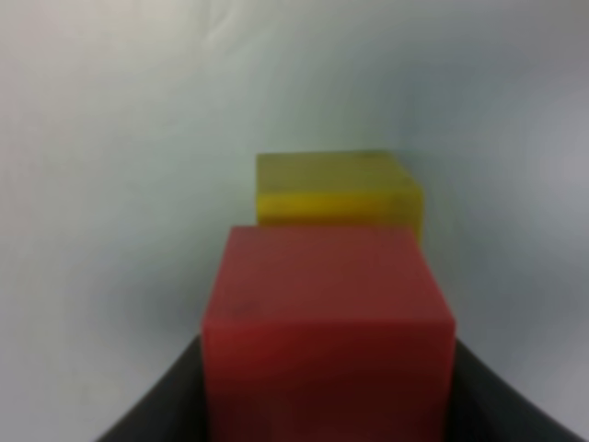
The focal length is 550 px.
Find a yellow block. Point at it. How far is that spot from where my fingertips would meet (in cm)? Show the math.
Where the fingertips would meet: pixel (314, 366), depth ≈ 12.0 cm
Yellow block: pixel (336, 188), depth ≈ 13.9 cm
Forward = object depth - fingertip depth = 13.9 - 12.0 = 1.9 cm
Right of the fingertips ≈ 0.6 cm
Down from the fingertips ≈ -4.0 cm
Total distance = √(forward² + right² + down²) = √(1.9² + 0.6² + (-4.0)²) = 4.5 cm
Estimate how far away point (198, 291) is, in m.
0.179
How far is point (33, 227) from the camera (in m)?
0.169
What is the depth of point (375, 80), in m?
0.164
